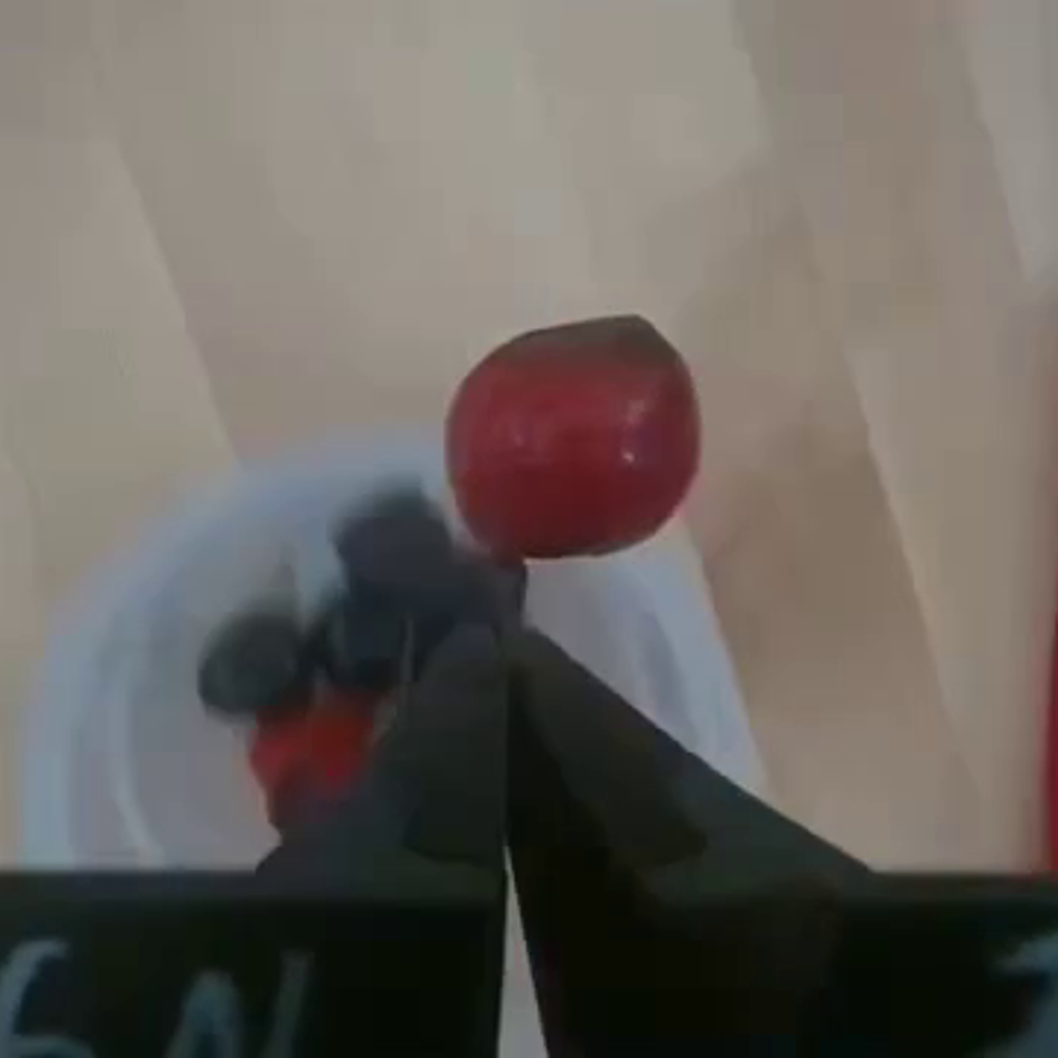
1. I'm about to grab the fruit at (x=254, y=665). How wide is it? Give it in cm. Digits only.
2.5
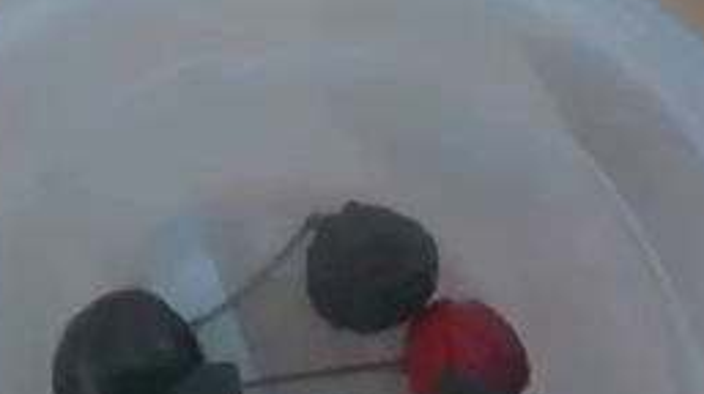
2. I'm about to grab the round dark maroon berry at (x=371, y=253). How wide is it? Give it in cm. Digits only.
2.2
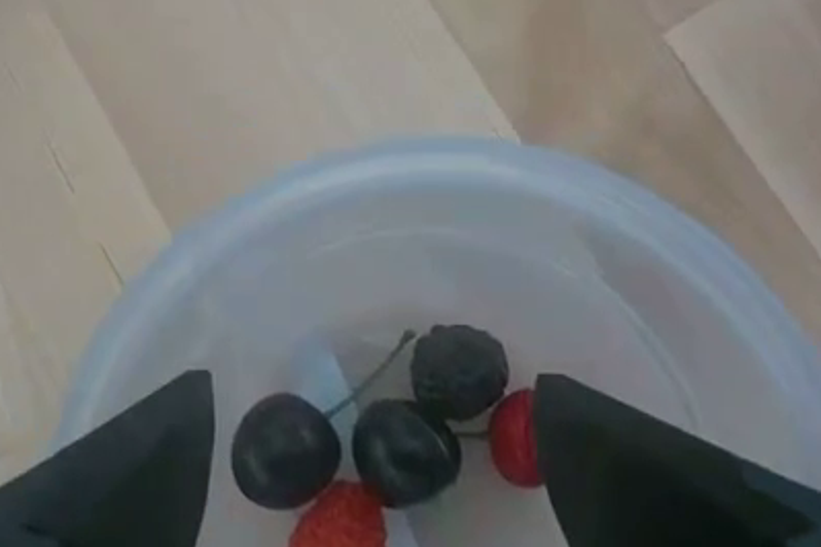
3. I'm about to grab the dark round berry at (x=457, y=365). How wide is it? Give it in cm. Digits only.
2.2
